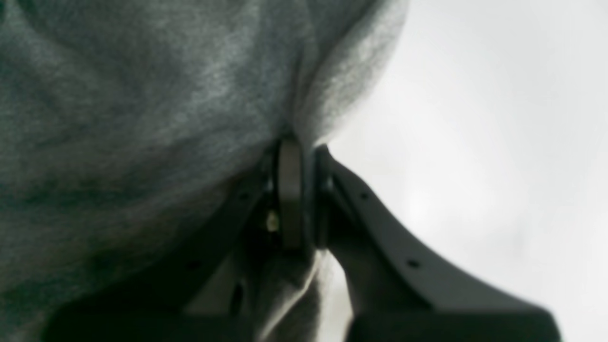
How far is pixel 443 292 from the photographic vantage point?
0.048 m

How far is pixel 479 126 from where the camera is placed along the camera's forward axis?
0.145 m

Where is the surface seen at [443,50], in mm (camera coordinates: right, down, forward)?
(79, -69, 147)

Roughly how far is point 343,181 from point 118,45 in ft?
0.337

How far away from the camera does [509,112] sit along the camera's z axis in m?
0.145

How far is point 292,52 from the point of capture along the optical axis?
0.104m

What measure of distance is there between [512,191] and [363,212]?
0.124m

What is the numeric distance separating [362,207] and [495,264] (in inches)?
4.74

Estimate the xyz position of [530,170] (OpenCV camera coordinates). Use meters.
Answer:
(0.127, -0.001, 0.145)

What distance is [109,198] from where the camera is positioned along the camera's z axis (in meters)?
0.097

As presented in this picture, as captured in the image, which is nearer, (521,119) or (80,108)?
(80,108)

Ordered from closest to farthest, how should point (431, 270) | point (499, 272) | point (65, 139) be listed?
point (431, 270) → point (65, 139) → point (499, 272)

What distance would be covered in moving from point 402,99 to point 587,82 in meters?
0.111

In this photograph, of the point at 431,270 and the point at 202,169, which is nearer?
the point at 431,270

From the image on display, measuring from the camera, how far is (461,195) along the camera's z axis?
14.2 centimetres

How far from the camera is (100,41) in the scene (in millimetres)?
101

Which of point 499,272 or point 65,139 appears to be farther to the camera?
point 499,272

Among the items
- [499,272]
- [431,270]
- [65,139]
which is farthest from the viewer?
[499,272]

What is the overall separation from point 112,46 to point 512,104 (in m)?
0.198

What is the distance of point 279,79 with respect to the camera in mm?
104

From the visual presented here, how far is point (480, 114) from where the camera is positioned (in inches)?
5.71

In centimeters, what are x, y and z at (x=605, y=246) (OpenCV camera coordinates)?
(17.5, 4.3, 14.7)

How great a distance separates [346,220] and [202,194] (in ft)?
0.187
